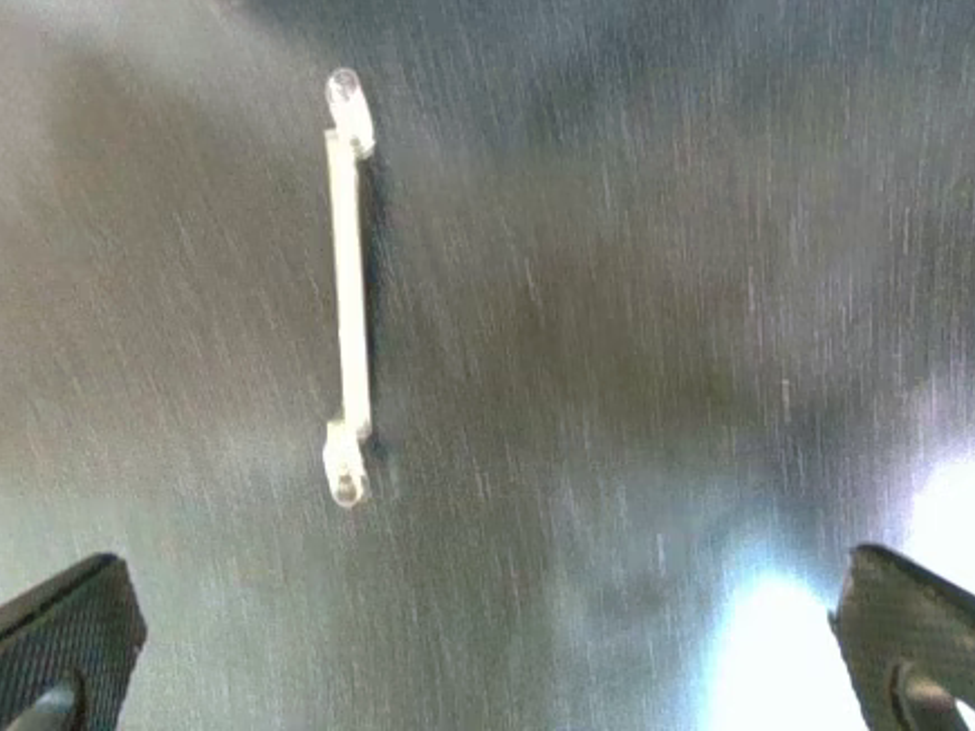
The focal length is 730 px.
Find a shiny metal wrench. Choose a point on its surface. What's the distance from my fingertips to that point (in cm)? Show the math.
Where the fingertips would meet: at (470, 598), depth ≈ 9.6 cm
Shiny metal wrench: at (353, 135), depth ≈ 37.5 cm
Forward = object depth - fingertip depth = 37.5 - 9.6 = 27.9 cm
Right of the fingertips ≈ -6.0 cm
Down from the fingertips ≈ -13.6 cm
Total distance = sqrt(forward^2 + right^2 + down^2) = sqrt(27.9^2 + (-6.0)^2 + (-13.6)^2) = 31.6 cm
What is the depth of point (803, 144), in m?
0.276
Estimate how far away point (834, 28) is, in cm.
27.8
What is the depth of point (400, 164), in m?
0.358
